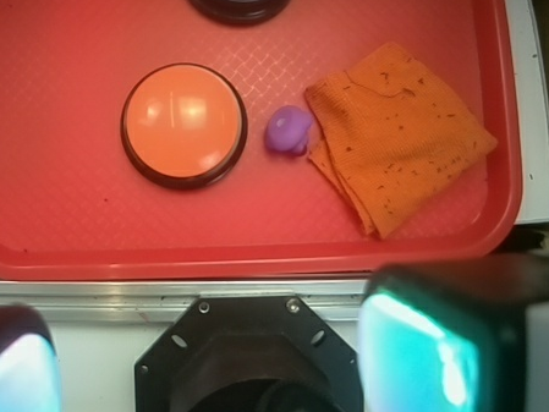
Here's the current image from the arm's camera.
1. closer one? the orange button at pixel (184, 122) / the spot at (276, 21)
orange button at pixel (184, 122)
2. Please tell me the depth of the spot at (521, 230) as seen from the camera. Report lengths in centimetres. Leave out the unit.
32.5
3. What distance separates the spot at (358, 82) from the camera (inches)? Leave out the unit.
11.1
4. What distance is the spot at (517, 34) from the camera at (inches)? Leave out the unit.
12.8
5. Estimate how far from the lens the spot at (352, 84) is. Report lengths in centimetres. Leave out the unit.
27.4
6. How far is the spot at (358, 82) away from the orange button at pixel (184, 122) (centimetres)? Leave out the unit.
12.3
